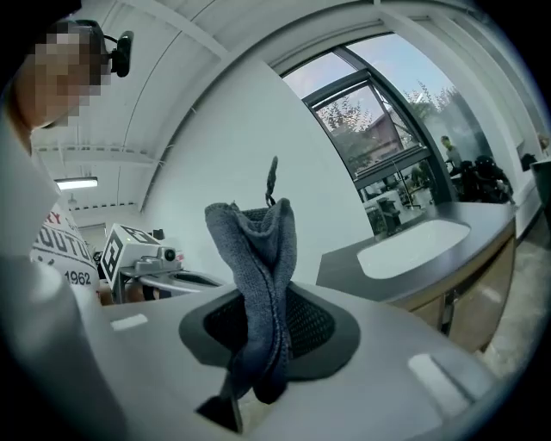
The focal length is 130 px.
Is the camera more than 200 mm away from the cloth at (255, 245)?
nope

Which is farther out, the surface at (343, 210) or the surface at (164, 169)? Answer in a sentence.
The surface at (164, 169) is further.

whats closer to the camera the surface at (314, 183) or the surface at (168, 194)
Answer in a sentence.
The surface at (314, 183) is nearer the lens.

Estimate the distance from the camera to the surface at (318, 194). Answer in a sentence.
It's about 771 mm away.

